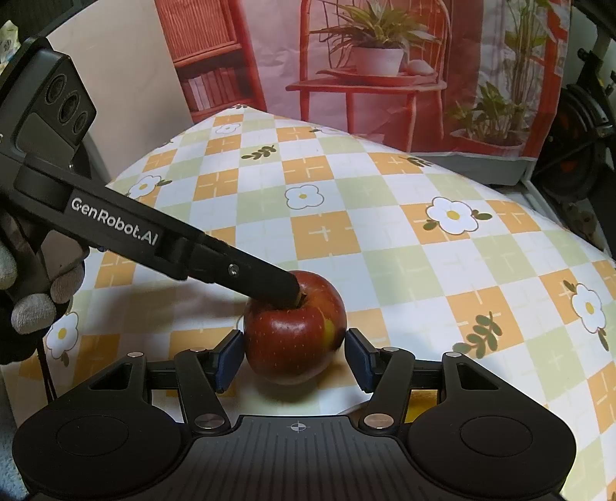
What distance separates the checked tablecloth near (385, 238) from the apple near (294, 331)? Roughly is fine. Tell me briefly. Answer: Best guess: 15 cm.
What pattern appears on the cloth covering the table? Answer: The cloth has a checked pattern of orange, pale green and white squares, decorated with white flowers and green leaves.
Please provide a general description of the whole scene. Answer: A red apple sits on a table covered with a checked, floral cloth, between the two fingers of a black gripper at the bottom of the view. Another black mechanical arm with white lettering reaches in from the left and meets the top of the apple. Behind the table is a printed backdrop showing potted plants, a red chair and shelves of books.
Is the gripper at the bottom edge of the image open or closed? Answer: Open, with its fingers apart.
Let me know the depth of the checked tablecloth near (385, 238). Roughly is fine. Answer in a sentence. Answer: The camera is 24 cm from the checked tablecloth near (385, 238).
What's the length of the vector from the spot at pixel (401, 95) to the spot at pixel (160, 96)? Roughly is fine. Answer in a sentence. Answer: I'd say 85 cm.
